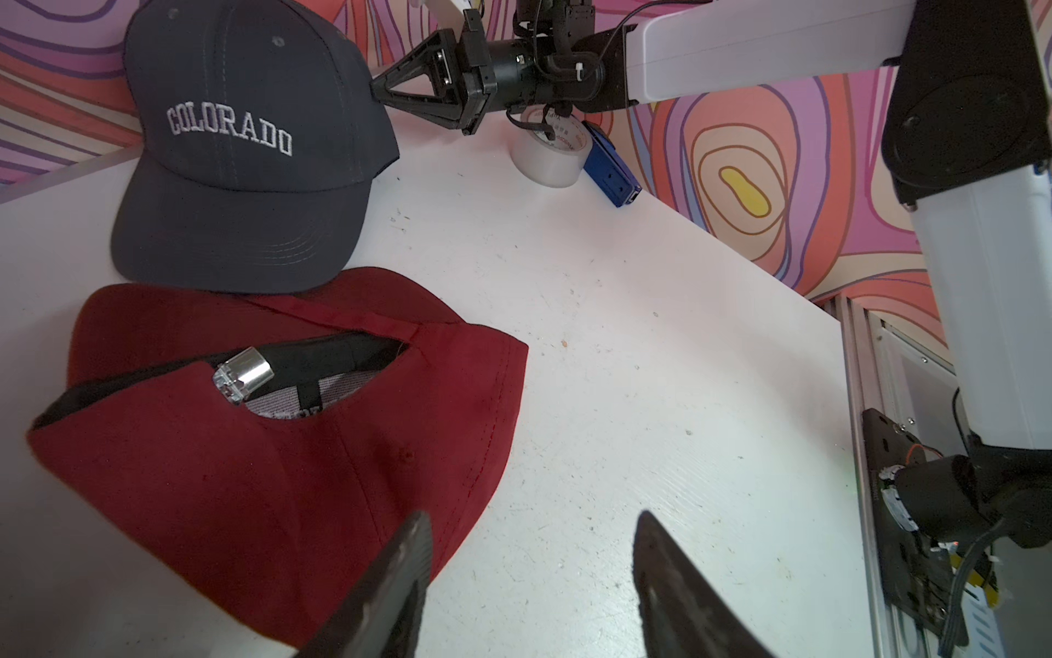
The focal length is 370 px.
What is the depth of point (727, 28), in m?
0.28
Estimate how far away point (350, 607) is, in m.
0.06
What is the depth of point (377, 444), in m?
0.21
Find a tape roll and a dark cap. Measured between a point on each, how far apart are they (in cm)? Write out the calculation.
Tape roll: pixel (549, 160), depth: about 44.9 cm
Dark cap: pixel (268, 133), depth: about 28.1 cm
Offset in the image plane: about 23.1 cm
Depth offset = 44.9 - 28.1 = 16.8 cm
Distance = sqrt(offset in the image plane^2 + depth offset^2) = sqrt(23.1^2 + 16.8^2) = 28.6 cm
